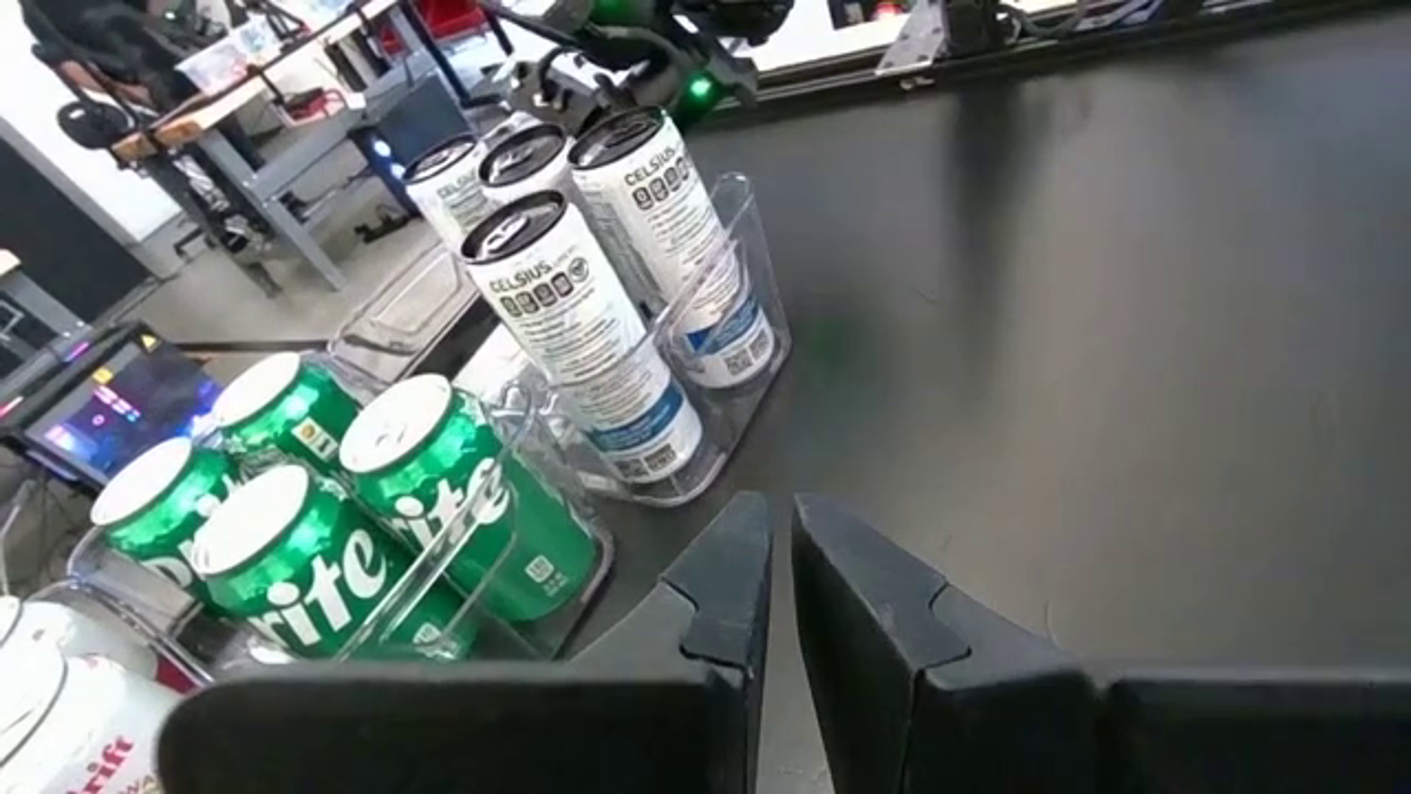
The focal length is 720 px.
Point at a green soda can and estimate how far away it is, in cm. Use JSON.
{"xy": [168, 488], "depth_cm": 35.8}
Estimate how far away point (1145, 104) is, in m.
0.488
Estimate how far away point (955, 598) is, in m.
0.071
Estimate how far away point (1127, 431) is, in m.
0.321
